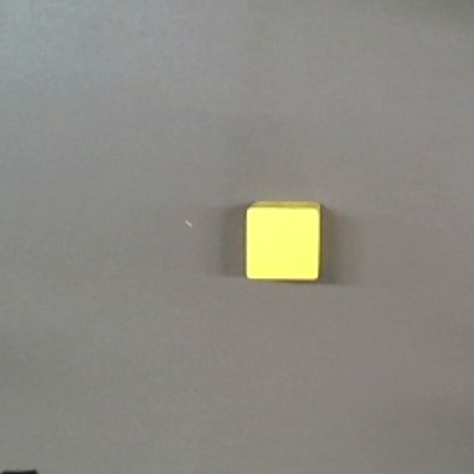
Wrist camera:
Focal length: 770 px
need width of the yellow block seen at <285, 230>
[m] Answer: 0.050m.
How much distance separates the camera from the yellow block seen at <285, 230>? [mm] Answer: 521mm.
